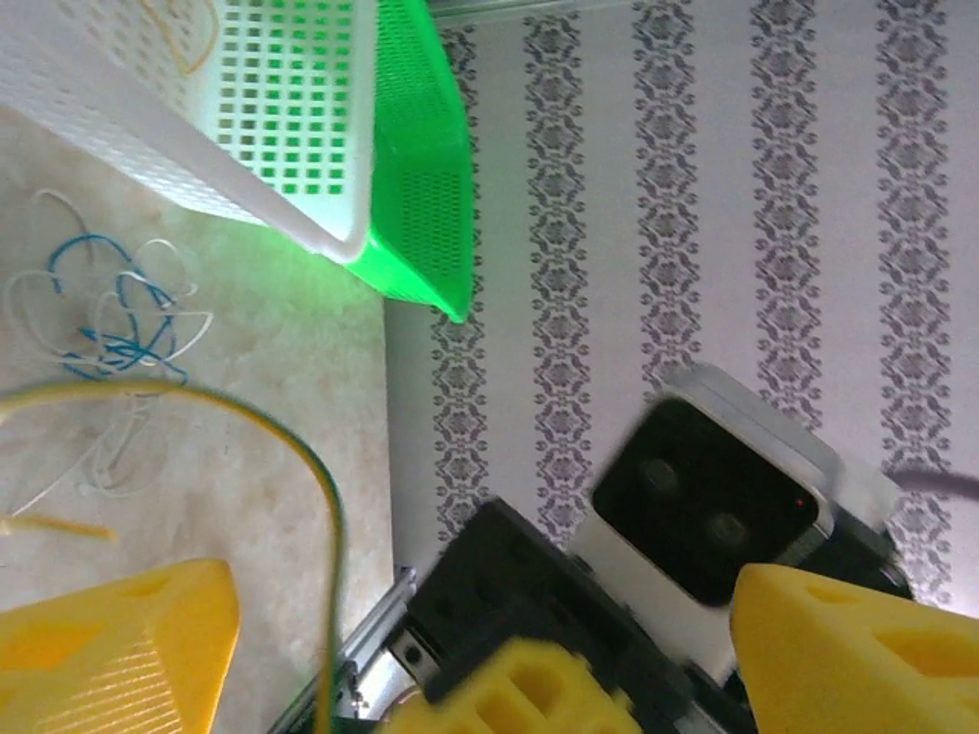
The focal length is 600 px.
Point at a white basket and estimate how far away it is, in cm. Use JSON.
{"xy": [260, 136], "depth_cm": 37.1}
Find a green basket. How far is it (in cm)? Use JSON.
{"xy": [426, 176], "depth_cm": 74.4}
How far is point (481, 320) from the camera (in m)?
0.777
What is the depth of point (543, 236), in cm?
75.9
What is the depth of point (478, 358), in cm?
77.8
